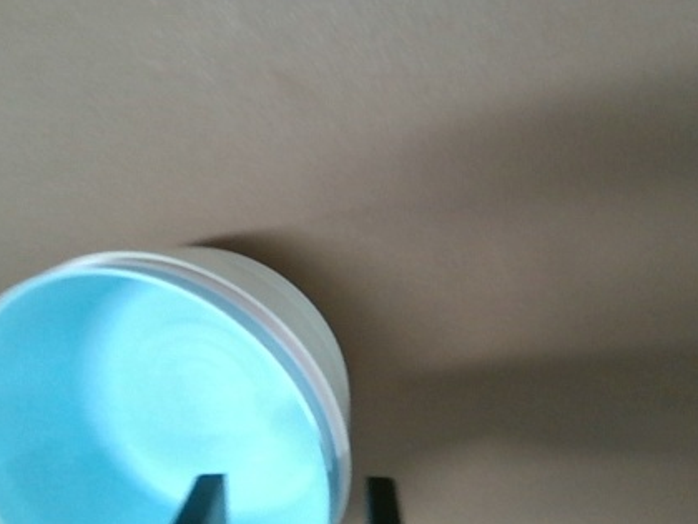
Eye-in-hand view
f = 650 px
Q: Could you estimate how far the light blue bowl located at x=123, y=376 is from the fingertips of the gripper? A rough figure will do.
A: 0.09 meters away.
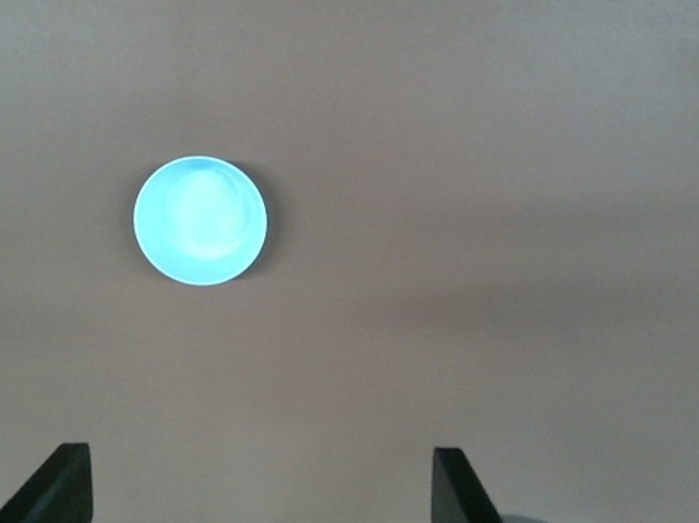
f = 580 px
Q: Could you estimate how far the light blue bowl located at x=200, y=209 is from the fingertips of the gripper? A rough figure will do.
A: 0.42 meters away.
